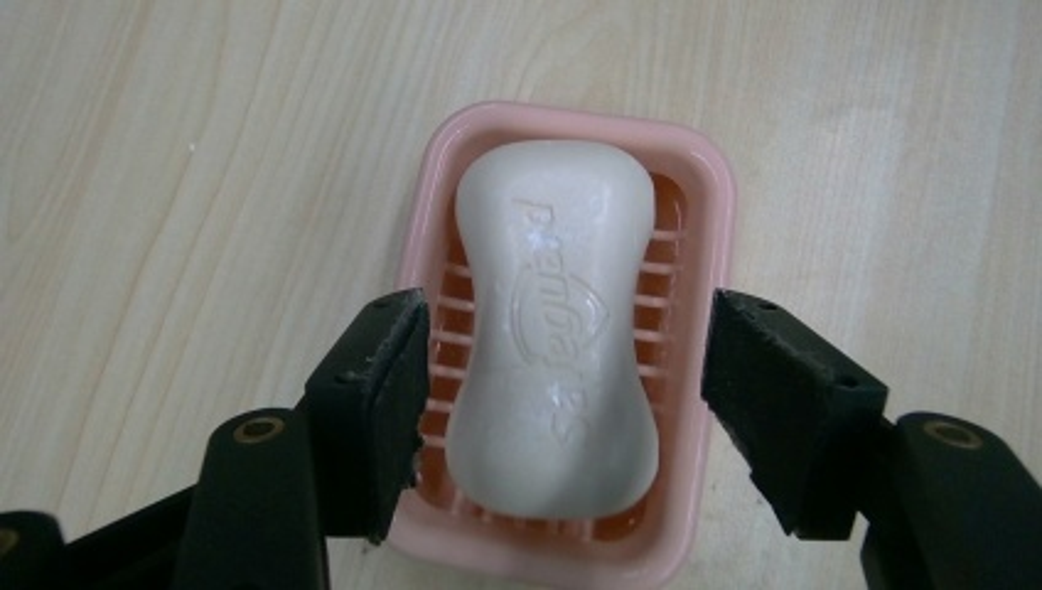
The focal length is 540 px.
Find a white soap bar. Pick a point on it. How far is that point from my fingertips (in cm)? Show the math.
Where the fingertips would meet: at (566, 330), depth ≈ 11.4 cm
White soap bar: at (554, 333), depth ≈ 12.1 cm
Forward = object depth - fingertip depth = 12.1 - 11.4 = 0.7 cm
Right of the fingertips ≈ -0.2 cm
Down from the fingertips ≈ 0.1 cm
Total distance = √(forward² + right² + down²) = √(0.7² + (-0.2)² + 0.1²) = 0.7 cm
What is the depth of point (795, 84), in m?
0.174
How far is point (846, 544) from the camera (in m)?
0.154
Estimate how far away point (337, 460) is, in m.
0.072
